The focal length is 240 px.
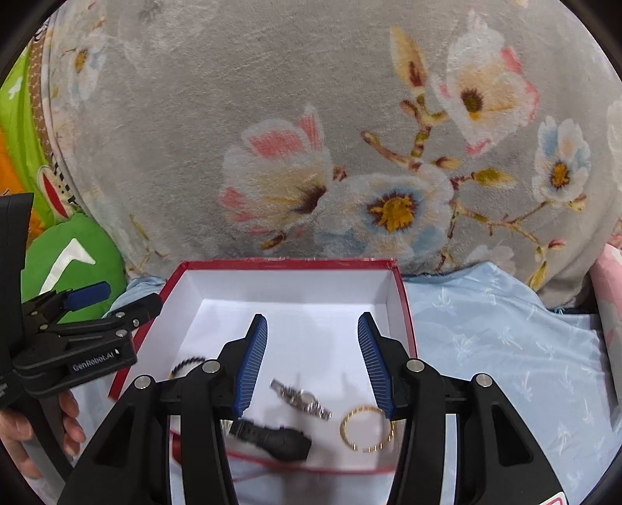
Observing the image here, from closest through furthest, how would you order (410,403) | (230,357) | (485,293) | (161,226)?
1. (410,403)
2. (230,357)
3. (485,293)
4. (161,226)

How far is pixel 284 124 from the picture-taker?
25.5 cm

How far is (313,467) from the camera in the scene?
189mm

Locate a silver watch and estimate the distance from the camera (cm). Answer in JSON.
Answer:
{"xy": [301, 398], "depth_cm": 25.5}

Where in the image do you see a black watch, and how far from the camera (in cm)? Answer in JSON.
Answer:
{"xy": [278, 437], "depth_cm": 20.1}

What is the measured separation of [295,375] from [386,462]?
15.9cm

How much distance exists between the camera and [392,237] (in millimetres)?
353

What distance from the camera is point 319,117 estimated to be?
0.249m

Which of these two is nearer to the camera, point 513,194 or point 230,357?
point 230,357

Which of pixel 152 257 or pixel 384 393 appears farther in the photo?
pixel 152 257

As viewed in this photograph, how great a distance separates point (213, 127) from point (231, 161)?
56 millimetres

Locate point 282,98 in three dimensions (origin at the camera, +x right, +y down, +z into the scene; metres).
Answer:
(-0.035, -0.188, 0.232)

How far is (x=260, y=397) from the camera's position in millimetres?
261

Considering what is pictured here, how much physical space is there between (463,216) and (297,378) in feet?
1.097

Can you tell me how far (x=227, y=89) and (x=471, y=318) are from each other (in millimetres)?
466

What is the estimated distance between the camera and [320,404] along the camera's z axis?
250 millimetres

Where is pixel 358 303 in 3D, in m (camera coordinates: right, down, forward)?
(0.070, 0.065, 0.359)

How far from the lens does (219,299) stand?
1.291ft

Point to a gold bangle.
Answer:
(367, 427)

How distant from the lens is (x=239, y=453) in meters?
0.201
